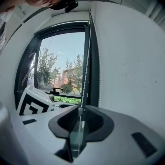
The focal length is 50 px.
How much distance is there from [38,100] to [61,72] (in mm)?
458

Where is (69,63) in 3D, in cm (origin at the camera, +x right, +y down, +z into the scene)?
(-13.6, -19.9, 46.5)

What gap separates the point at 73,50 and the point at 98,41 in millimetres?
301

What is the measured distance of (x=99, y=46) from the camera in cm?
22.4

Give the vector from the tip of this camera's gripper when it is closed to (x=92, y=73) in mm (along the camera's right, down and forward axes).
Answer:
(56, -94, 131)

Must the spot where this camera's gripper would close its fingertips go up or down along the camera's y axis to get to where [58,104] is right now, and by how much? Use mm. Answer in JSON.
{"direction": "down", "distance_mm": 27}

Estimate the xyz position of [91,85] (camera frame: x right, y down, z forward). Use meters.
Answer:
(0.043, 0.015, 0.232)

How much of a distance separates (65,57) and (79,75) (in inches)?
9.64

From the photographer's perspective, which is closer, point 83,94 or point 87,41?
point 83,94

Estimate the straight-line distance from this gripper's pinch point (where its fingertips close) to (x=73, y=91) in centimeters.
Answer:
39.7

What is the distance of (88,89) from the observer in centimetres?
25.5

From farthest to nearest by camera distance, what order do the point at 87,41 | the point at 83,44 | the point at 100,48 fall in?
the point at 83,44
the point at 87,41
the point at 100,48

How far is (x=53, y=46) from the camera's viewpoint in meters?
0.453

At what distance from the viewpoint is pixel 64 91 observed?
50.2 centimetres

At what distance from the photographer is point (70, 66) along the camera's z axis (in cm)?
46.9

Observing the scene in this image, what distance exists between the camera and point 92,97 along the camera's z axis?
0.211m

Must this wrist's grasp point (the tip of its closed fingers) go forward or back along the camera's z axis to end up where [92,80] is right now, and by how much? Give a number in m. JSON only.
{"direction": "forward", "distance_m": 0.118}

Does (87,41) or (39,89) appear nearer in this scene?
(87,41)

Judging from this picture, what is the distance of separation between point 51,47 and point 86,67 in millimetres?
567

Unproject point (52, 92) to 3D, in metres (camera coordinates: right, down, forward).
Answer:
(-0.351, 0.111, 0.502)

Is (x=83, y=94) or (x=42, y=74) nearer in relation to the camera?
(x=83, y=94)

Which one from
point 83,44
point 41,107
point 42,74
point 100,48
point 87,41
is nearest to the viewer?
point 41,107

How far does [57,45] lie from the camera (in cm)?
45.0

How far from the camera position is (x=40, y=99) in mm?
73

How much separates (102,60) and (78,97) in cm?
40.4

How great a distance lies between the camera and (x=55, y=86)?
1.659ft

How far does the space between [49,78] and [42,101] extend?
0.531m
